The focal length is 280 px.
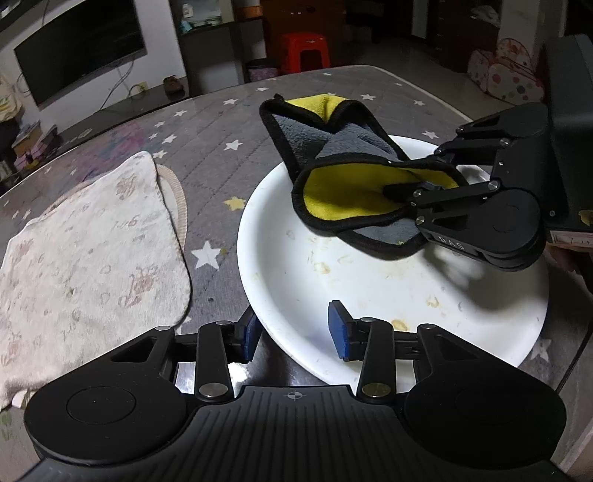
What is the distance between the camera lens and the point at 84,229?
0.253 metres

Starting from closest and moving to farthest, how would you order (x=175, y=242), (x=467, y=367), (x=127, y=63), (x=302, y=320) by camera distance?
1. (x=467, y=367)
2. (x=302, y=320)
3. (x=175, y=242)
4. (x=127, y=63)

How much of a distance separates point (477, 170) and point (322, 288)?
163mm

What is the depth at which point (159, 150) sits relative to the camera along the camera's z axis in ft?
1.088

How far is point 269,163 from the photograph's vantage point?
28.7 cm

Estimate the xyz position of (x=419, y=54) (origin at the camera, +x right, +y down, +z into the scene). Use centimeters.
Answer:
(177.2, -269.5, 295.9)

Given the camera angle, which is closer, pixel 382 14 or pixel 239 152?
pixel 239 152

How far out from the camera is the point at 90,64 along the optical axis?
129.3 cm

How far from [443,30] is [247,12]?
2.629 meters

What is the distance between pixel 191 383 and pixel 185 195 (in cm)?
18.6

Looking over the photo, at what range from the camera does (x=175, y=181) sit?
0.930 feet

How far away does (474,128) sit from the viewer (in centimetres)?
16.2

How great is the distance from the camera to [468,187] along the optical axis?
5.58 inches

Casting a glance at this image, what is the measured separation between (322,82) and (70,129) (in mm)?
2261

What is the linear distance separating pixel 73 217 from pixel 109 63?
6.687 ft

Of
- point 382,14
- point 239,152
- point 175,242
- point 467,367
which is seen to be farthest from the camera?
point 382,14

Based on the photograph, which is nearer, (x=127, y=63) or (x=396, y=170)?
(x=396, y=170)

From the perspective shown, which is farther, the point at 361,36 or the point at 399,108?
the point at 361,36

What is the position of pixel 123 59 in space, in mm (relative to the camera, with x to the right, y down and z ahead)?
(-1284, -1386, 1429)

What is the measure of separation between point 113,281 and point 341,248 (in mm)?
199

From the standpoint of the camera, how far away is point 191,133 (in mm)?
352

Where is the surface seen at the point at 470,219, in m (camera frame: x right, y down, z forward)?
(0.097, -0.014, 0.131)

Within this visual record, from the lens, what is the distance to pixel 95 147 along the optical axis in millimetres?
383
